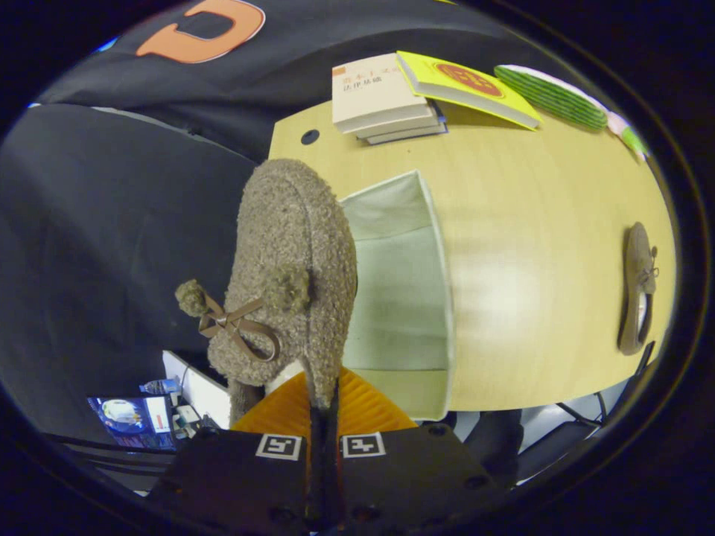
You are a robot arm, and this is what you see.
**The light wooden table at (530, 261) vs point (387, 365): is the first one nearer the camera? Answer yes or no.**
Yes.

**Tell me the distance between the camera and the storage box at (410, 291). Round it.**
It's about 38 centimeters away.

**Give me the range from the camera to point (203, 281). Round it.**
It's about 83 centimeters away.

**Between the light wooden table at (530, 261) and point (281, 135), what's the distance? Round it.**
Estimated: 72 centimeters.

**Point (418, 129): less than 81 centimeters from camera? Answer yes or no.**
Yes.

